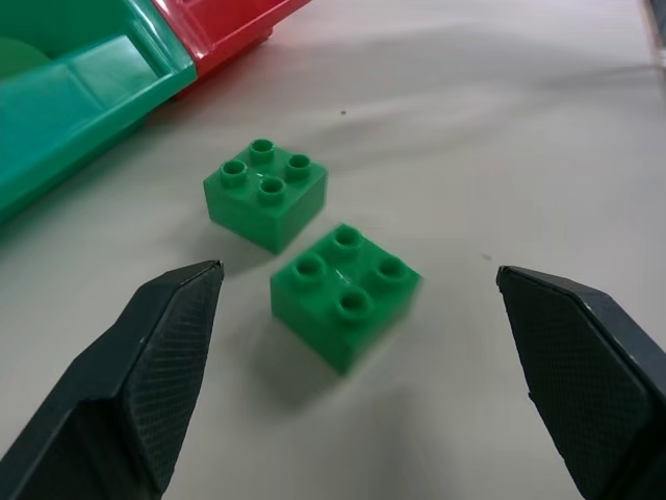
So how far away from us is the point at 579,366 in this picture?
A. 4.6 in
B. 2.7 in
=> B
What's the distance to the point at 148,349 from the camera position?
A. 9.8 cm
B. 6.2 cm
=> B
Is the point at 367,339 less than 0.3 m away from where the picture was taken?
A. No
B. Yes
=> B
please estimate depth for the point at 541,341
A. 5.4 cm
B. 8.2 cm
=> B
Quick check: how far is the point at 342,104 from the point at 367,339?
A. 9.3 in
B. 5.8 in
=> B
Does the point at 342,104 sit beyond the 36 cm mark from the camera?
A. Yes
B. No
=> B
